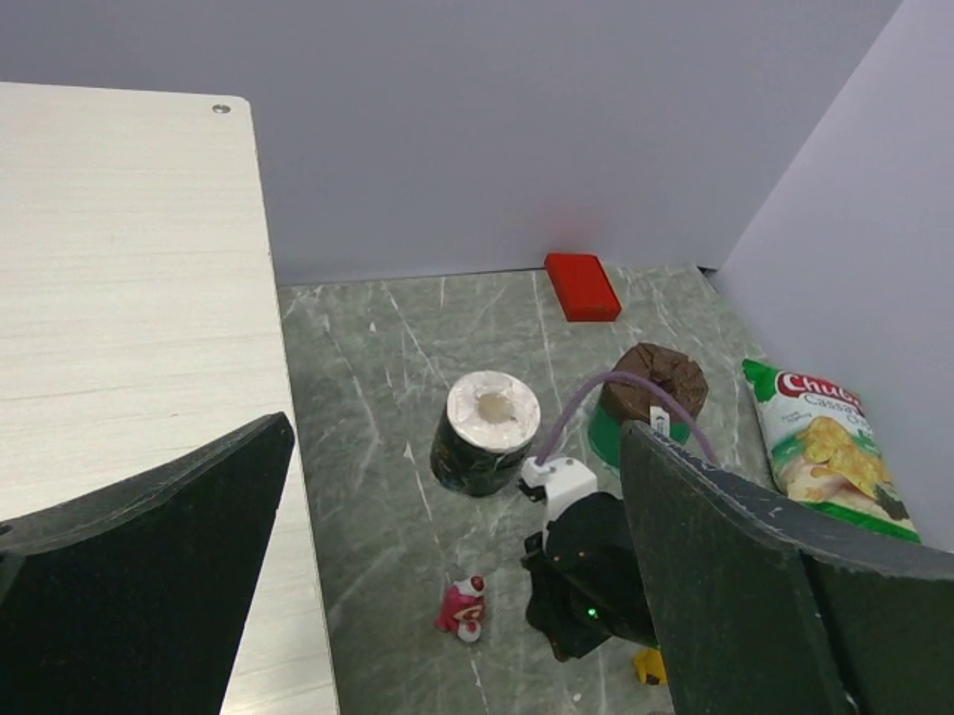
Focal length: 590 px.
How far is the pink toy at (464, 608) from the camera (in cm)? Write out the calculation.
Actual size ≈ 5.6 cm
Edge pixels: (456, 633), (475, 575)
Size in the image = sqrt((475 - 456)^2 + (633 - 575)^2) = 61 px
Depth = focal length * actual size / size in the image = 590 * 5.6 / 61 = 54.2 cm
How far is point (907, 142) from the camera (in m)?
0.741
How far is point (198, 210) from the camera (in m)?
0.336
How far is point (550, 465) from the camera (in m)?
0.492
